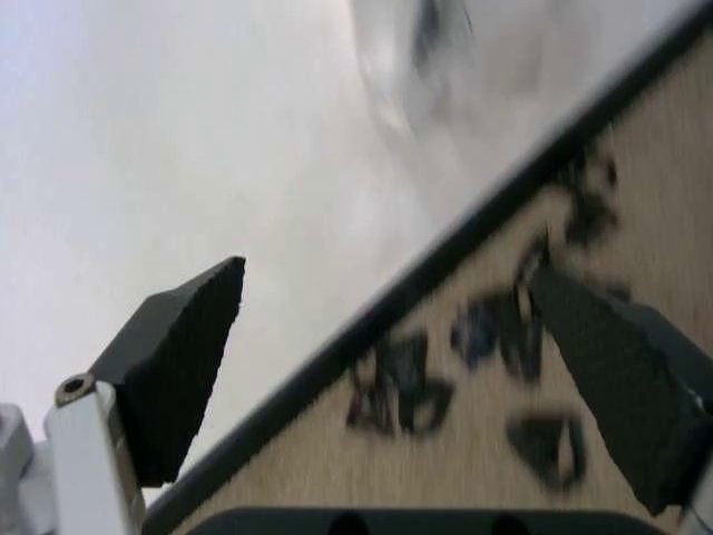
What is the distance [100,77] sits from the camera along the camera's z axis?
26.0cm

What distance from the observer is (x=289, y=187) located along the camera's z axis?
0.350 m

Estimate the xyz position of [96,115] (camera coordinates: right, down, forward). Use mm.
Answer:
(-194, -87, 268)

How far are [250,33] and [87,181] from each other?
0.155 metres

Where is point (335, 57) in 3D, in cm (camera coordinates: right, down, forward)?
(-1.7, -13.9, 31.6)

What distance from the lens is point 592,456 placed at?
0.306 metres

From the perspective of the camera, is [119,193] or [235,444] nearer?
[119,193]

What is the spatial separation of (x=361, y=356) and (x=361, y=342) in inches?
0.52

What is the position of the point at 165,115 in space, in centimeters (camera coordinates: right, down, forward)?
(-15.1, -9.2, 28.5)

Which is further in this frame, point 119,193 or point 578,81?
point 578,81

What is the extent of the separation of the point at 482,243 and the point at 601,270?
0.127m

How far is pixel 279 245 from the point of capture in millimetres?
372

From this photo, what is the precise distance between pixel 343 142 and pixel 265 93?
0.081 m

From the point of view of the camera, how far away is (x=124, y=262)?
32.0cm

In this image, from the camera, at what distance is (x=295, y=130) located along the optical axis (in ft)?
1.080

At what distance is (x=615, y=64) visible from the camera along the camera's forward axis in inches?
17.01

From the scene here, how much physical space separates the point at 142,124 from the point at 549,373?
0.397 metres

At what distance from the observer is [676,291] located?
33.3 centimetres

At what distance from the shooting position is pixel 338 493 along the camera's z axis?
401 millimetres

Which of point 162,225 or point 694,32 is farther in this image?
point 694,32

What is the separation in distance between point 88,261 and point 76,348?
0.243 ft
